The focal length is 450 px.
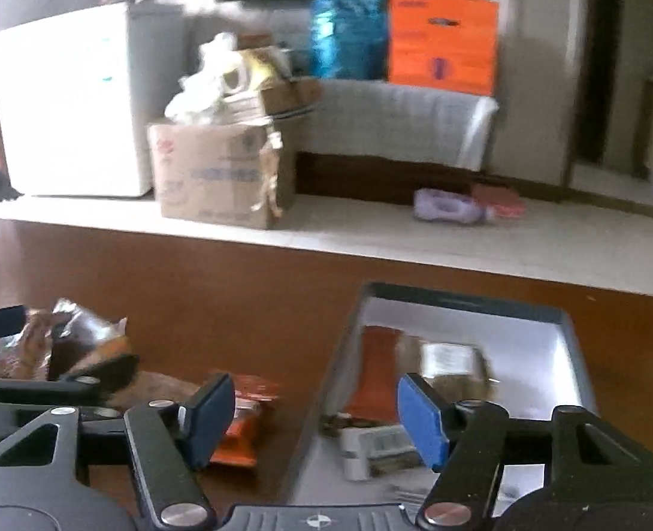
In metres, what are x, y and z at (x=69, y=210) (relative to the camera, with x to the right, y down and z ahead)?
(-1.144, -0.254, 1.758)

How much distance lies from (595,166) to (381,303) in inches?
126.85

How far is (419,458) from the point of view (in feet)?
0.787

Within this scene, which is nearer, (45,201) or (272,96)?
(272,96)

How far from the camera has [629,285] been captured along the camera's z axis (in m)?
1.332

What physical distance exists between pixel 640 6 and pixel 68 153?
3876 millimetres

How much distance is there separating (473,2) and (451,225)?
0.862 metres

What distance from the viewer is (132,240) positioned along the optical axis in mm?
501

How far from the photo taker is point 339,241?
150.7cm

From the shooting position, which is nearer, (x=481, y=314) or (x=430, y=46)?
(x=481, y=314)

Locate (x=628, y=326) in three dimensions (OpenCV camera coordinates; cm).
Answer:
(30.5, 5.9, 37.4)

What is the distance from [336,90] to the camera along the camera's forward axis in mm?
1656

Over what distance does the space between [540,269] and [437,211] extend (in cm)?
45.6

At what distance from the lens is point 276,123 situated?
1432mm

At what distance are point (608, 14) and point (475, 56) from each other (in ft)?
6.985

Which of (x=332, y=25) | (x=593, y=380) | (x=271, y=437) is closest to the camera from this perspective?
(x=271, y=437)

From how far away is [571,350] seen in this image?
293mm

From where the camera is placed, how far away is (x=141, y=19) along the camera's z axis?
154.5cm

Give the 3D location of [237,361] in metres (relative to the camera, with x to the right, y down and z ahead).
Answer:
(-0.067, 0.072, 0.330)

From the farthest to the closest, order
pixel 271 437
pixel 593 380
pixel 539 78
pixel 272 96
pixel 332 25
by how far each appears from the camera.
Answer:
pixel 539 78 → pixel 332 25 → pixel 272 96 → pixel 593 380 → pixel 271 437

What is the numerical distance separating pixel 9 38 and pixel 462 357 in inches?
90.81

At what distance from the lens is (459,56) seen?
1.500 m
